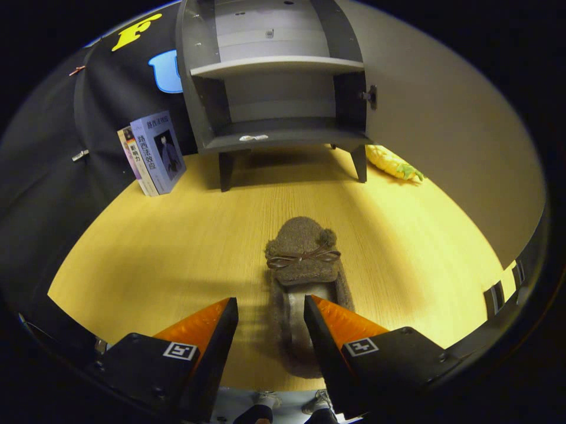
By how much does the camera's distance to the yellow pineapple-like toy at (392, 164) exceed its distance to the point at (155, 282)?
About 6.5 inches.
is the point at (292, 82) behind the light wooden table at (170, 247) depth-wise
Answer yes or no.
Yes.
What is the depth value of the point at (204, 119)?
About 13.0 inches.
Is the point at (194, 115) further back in the scene than the point at (289, 190)? Answer yes or no.
No.
Guess how far the point at (405, 115) is from the lens.
About 7.6 inches.
I'd like to know the distance between the yellow pineapple-like toy at (392, 164) and the light wooden table at (170, 247).
About 21.4 inches.
Check: the point at (188, 103) nearer than 23 inches to camera? Answer yes or no.
Yes.
